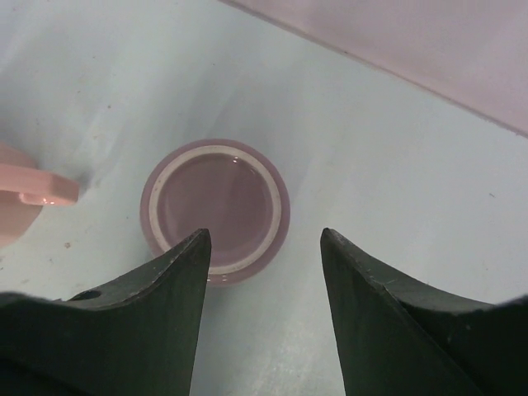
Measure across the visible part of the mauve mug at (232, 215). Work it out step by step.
Physical size: about 8.1 cm
Edges: (150, 175), (283, 241)
Apparent size = sqrt((283 - 150)^2 + (241 - 175)^2) = 148 px
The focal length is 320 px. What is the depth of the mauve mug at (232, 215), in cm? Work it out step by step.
Depth = focal length * physical size / apparent size = 320 * 8.1 / 148 = 17.5 cm
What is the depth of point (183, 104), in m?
0.273
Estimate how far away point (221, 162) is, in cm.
18.2
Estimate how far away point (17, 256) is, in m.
0.234
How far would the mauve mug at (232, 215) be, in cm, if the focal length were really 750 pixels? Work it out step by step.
Depth = focal length * physical size / apparent size = 750 * 8.1 / 148 = 41.0 cm
